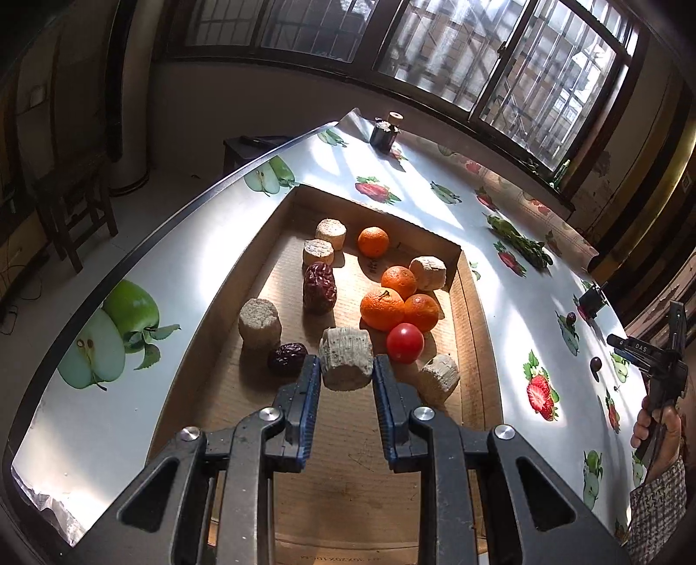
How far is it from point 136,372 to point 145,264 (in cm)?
8.1

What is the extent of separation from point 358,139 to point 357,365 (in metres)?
0.60

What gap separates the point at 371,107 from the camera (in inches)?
41.09

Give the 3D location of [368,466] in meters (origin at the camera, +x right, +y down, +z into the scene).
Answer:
(0.014, 0.111, 0.145)

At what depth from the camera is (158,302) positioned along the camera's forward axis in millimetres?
160

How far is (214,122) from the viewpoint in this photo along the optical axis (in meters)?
1.19

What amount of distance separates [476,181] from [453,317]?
529mm

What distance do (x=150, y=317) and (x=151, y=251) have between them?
0.173ft

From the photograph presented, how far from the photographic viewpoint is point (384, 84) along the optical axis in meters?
1.04

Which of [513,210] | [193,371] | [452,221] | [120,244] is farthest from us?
[120,244]

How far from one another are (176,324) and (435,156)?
2.239 feet

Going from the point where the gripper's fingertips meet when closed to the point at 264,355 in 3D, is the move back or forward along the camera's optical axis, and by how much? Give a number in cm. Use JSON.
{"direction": "forward", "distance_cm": 4.3}

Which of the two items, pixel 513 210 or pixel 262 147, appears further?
pixel 262 147

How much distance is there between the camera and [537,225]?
23.97 inches

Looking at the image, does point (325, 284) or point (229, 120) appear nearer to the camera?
point (325, 284)

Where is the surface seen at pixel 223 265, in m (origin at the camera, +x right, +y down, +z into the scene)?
(-0.105, -0.023, 0.210)

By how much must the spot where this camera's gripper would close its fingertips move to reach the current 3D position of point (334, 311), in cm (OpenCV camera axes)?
(-1.0, -1.9, 8.6)

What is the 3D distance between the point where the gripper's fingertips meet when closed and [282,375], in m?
0.06

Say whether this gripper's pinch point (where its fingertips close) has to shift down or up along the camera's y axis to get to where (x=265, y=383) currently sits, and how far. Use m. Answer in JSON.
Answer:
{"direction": "down", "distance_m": 0.024}

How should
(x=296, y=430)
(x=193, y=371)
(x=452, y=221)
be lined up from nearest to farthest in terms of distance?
(x=296, y=430) < (x=193, y=371) < (x=452, y=221)

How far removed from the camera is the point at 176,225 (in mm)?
187

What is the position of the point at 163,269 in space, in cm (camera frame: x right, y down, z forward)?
(-14.0, -1.8, 17.0)

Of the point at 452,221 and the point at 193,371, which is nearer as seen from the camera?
the point at 193,371

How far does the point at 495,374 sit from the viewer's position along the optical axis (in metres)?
0.18

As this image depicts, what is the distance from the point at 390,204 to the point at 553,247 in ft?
1.90

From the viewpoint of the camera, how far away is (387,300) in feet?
0.66

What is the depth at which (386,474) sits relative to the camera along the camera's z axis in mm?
143
